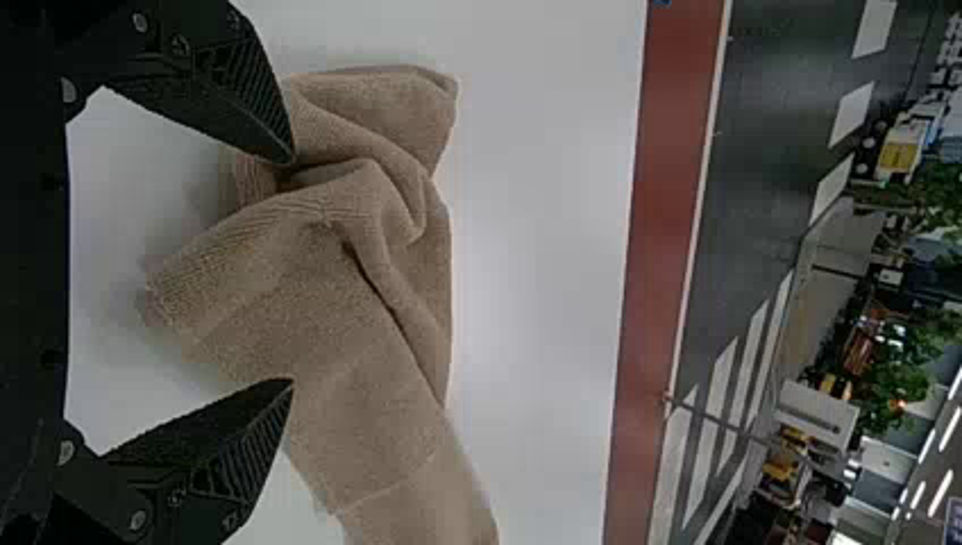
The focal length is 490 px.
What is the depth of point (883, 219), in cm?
815.9
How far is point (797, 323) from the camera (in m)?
6.567
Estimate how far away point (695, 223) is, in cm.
304.6
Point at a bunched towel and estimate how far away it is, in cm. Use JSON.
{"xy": [341, 284], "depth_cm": 29.5}
